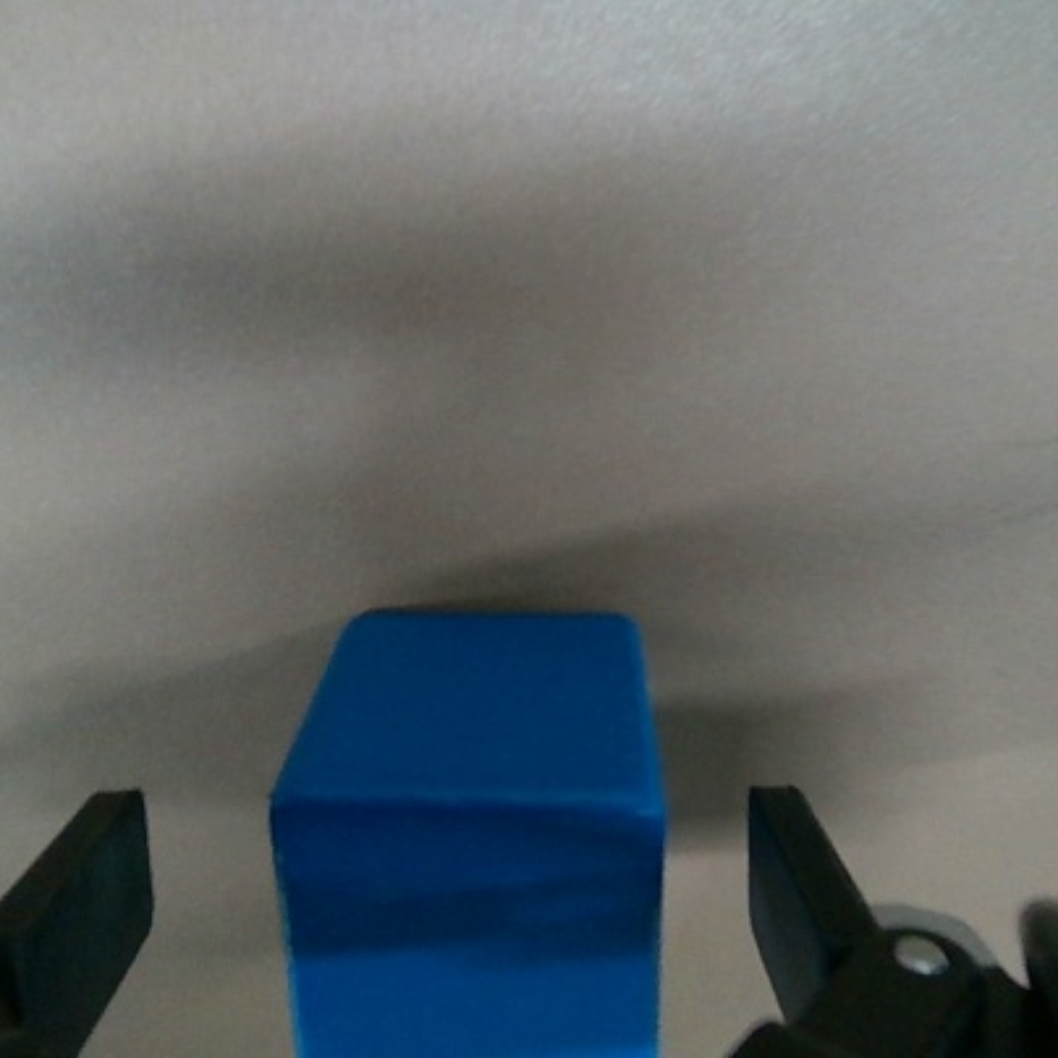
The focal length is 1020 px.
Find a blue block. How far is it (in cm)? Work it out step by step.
Location: (467, 797)
Edge pixels: (273, 835), (663, 835)
Size in the image = 663 - 273 = 390 px
Actual size ≈ 4.8 cm
Distance from the camera = focal length · actual size / size in the image = 1020 · 4.8 / 390 = 12.6 cm
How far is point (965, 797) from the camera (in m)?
0.171
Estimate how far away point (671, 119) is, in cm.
14.1
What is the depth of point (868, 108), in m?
0.139
